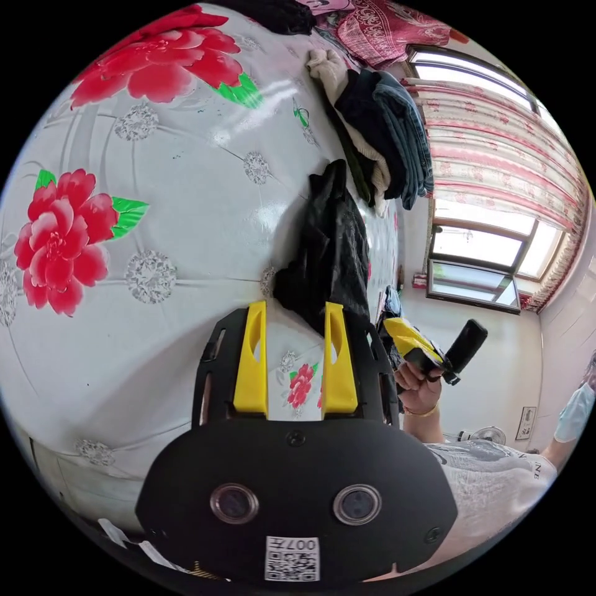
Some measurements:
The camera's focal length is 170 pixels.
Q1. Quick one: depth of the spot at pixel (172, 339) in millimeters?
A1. The camera is 109 millimetres from the spot at pixel (172, 339).

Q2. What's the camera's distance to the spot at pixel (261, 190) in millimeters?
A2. I'd estimate 158 millimetres.

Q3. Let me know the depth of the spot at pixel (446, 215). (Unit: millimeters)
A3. Roughly 1580 millimetres.

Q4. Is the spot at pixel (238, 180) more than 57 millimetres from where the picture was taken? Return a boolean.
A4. True

